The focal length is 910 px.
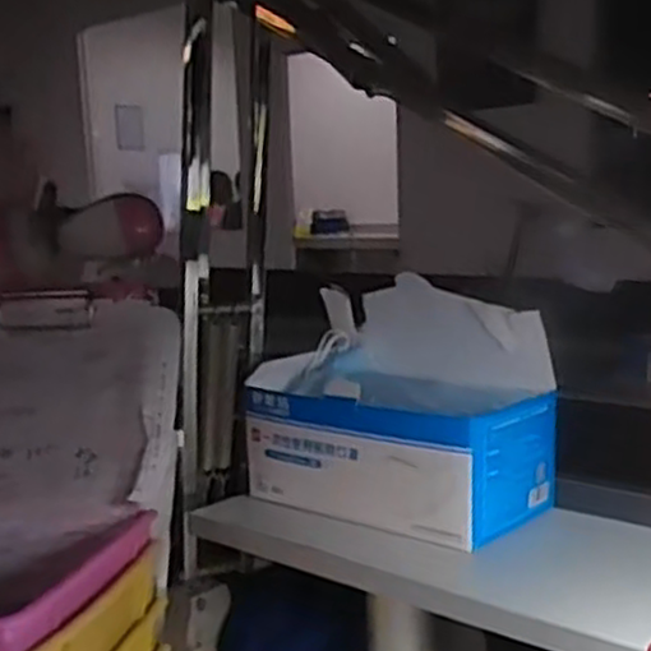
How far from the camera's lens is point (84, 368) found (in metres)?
0.589

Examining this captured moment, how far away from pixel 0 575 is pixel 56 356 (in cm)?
14.2

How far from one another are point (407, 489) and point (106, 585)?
0.182 metres

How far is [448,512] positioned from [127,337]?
237mm

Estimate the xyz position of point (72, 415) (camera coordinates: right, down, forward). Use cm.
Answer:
(-15.8, 5.7, 58.3)

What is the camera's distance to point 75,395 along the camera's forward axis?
23.05 inches

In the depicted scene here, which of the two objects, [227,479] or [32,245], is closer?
[227,479]

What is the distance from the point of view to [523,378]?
0.579 metres

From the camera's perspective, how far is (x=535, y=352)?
57.3 centimetres

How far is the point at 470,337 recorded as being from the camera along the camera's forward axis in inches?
23.55

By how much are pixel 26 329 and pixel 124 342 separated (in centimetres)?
6.6

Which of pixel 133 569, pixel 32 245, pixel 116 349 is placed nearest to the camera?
pixel 133 569

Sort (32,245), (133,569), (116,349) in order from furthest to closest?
1. (32,245)
2. (116,349)
3. (133,569)

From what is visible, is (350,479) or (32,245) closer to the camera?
(350,479)

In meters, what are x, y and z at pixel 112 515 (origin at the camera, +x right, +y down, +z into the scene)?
(-0.134, 0.120, 0.582)

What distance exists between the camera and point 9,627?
42.1 centimetres

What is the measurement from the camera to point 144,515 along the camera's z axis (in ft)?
1.851

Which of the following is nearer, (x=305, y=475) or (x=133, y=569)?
(x=133, y=569)

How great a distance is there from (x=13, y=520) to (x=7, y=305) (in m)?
0.140

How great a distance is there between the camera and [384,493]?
564 mm

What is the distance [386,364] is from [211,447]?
0.454ft

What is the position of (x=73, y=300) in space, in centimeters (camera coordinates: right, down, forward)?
(-16.2, -1.5, 61.1)

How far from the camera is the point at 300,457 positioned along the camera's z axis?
60.4 cm
